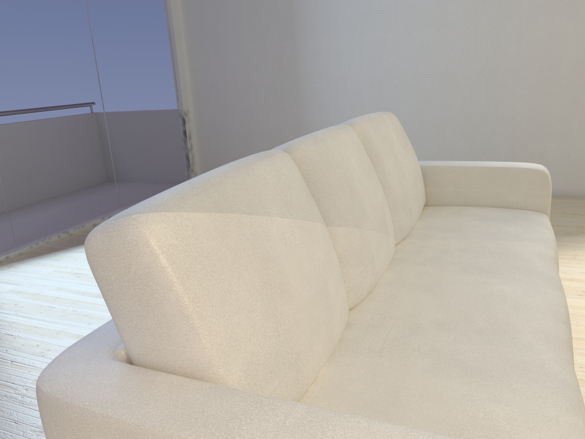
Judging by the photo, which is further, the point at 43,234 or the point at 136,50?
the point at 136,50

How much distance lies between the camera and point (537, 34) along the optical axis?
368 cm

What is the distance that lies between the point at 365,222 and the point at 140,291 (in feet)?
2.87

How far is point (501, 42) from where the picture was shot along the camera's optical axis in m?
3.79

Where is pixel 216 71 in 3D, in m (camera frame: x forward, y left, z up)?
(4.80, 0.72, 1.40)

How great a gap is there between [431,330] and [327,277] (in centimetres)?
31

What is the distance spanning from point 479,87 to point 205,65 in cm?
249

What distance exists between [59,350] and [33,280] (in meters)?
0.96

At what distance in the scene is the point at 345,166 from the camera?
158cm

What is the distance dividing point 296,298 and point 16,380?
4.59 feet

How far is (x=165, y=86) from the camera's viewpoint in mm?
4691

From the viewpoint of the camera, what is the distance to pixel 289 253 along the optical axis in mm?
1113

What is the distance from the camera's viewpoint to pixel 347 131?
174 centimetres

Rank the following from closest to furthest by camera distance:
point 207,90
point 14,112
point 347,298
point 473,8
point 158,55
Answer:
point 347,298 → point 14,112 → point 473,8 → point 158,55 → point 207,90

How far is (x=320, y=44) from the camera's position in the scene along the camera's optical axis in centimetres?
434

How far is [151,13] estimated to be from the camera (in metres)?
4.46

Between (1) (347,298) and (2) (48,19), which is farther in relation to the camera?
(2) (48,19)

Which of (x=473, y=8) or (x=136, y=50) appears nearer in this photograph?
(x=473, y=8)

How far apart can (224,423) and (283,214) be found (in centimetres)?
53

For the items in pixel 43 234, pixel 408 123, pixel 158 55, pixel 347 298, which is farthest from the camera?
pixel 158 55

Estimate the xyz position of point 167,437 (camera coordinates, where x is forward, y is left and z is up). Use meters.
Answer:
(0.71, 0.18, -0.31)

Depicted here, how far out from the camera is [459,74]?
13.0 ft

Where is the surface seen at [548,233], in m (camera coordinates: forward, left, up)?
(2.00, -1.01, -0.06)
